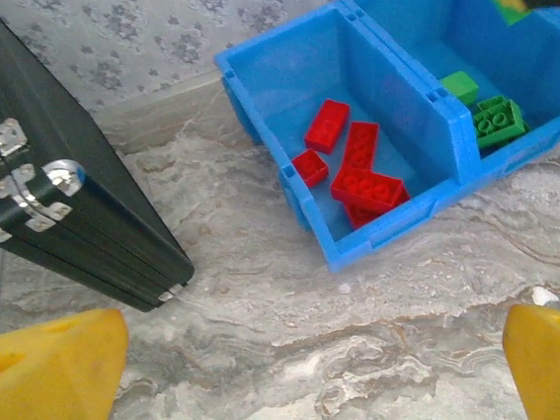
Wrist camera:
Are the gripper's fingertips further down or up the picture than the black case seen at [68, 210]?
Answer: down
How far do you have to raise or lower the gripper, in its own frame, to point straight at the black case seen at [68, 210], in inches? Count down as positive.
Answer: 1.7
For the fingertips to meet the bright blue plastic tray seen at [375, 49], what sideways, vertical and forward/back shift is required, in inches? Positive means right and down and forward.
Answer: [2.5, -1.0, 13.0]
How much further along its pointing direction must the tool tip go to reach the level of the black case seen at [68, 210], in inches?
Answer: 5.2
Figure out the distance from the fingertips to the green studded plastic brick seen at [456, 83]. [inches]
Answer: 16.3
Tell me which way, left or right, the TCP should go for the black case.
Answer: left
